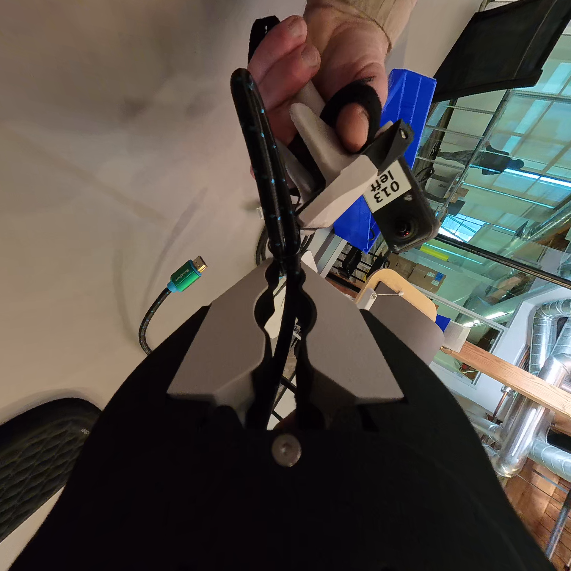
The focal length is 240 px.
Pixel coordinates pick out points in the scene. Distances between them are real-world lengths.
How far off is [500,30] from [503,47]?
0.108 metres

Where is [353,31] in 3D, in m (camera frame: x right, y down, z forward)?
(0.048, -0.178, 0.168)

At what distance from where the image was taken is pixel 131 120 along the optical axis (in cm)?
17.9

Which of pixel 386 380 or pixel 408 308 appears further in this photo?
pixel 408 308

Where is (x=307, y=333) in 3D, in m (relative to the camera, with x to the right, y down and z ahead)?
(0.008, 0.018, 0.087)

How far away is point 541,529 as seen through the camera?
2.717m

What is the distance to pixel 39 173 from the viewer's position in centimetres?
15.3

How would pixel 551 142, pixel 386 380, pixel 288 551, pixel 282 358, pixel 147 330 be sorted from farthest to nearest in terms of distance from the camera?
1. pixel 551 142
2. pixel 147 330
3. pixel 282 358
4. pixel 386 380
5. pixel 288 551

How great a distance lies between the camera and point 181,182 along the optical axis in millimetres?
233

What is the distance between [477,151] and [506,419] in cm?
403.8

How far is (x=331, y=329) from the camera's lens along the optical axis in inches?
3.35

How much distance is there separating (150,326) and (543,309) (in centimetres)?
428.8

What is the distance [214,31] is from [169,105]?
71 mm

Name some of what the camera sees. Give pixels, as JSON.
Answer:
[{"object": "cable", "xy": [271, 191]}]

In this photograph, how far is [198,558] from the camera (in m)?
0.037

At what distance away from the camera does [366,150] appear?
132 millimetres

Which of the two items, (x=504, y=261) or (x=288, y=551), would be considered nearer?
(x=288, y=551)

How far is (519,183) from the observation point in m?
4.906
